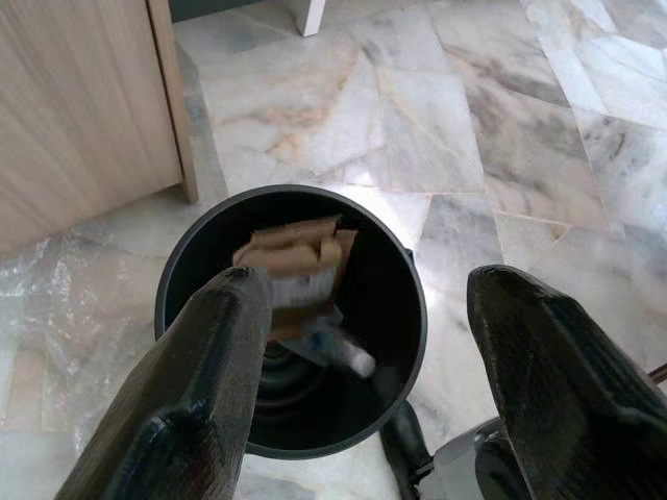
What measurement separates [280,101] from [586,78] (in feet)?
2.793

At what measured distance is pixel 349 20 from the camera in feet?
3.166

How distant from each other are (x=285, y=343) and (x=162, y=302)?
12.08 inches

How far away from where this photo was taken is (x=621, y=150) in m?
1.080

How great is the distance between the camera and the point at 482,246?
0.873 m

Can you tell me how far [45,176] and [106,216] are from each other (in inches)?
9.07

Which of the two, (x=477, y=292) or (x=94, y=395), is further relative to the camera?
(x=94, y=395)

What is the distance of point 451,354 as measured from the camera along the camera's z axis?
2.535 feet

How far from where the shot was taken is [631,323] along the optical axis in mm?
914

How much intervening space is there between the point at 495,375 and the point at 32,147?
1.654ft

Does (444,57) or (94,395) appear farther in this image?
(444,57)

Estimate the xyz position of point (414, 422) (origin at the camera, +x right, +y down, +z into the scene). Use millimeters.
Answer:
(128, 284, 687)

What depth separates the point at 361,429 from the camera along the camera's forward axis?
1.443 feet

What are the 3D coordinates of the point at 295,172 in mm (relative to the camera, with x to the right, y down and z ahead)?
(-79, -151, 819)

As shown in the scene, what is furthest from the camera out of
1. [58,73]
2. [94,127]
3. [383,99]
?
[383,99]

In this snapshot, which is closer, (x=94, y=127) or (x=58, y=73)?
(x=58, y=73)

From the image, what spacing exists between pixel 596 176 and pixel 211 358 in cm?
118.5

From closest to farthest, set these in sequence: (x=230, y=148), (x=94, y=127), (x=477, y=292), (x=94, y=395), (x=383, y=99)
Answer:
(x=477, y=292)
(x=94, y=127)
(x=94, y=395)
(x=230, y=148)
(x=383, y=99)

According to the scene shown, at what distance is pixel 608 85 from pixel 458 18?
1.532 feet

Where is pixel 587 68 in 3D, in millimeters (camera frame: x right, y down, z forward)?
(690, -500, 1143)

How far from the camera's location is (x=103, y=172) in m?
0.533

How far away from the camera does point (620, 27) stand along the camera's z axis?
124.0 cm

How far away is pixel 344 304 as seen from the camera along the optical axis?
637 millimetres
